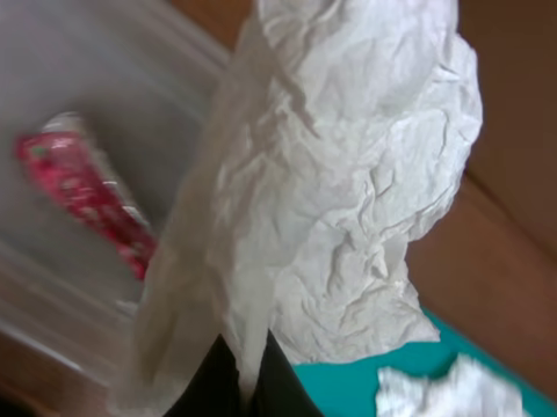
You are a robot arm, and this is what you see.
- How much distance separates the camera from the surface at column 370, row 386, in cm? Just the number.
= 34.5
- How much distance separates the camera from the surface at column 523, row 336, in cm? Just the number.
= 39.8
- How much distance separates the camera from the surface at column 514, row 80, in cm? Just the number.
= 33.0
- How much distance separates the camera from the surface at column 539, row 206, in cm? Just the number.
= 38.2
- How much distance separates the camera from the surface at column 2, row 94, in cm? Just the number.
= 26.4
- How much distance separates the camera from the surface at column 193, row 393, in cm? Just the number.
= 6.0
